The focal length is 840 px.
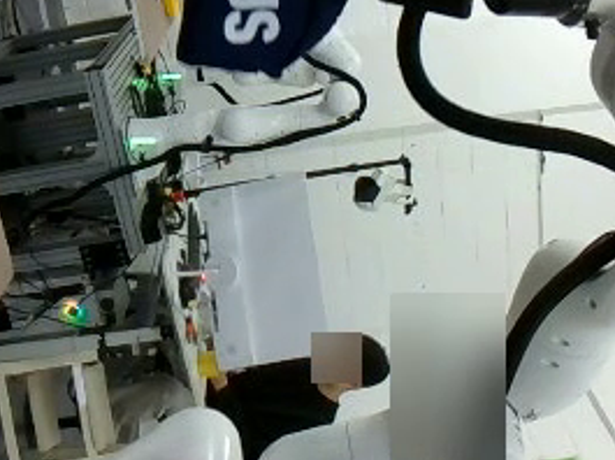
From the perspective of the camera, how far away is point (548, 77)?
4.202m

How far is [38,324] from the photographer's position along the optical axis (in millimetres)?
2839

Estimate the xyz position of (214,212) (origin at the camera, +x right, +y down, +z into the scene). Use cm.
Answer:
(-29.6, -5.7, 268.6)

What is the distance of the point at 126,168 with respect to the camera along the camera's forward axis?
242.8 cm

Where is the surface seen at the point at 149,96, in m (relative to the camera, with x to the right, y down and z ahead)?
(-0.528, -0.452, 2.781)

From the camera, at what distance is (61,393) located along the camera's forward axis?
3051 mm

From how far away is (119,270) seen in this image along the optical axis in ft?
8.923

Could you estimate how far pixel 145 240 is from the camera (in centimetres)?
271.3

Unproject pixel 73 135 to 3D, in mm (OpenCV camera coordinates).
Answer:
(-739, -302, 2588)

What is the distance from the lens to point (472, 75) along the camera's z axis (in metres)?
4.216

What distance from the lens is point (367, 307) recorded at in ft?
15.227

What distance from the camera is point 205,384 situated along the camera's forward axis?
265.9 centimetres
